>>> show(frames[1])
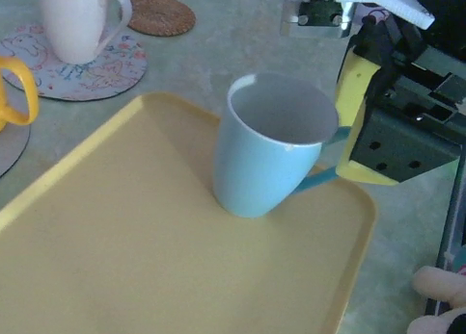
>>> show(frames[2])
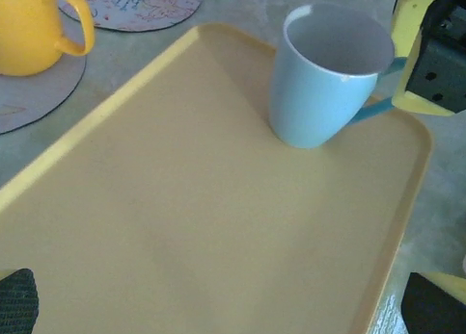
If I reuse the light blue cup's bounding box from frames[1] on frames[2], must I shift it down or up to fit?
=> up
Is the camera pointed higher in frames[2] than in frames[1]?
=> no
